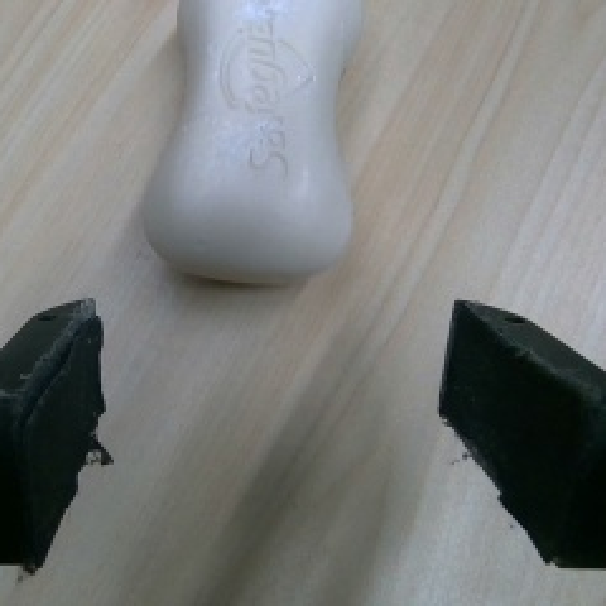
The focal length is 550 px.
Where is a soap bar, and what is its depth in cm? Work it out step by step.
Pixel: (258, 140)
Edge pixels: (168, 136), (337, 144)
Size in pixels = √((337 - 168)² + (144 - 136)²) = 169 px
Physical size ≈ 4.1 cm
Depth = focal length · physical size / size in pixels = 550 · 4.1 / 169 = 13.3 cm
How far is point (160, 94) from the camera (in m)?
0.168
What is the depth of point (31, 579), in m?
0.134
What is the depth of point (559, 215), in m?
0.149
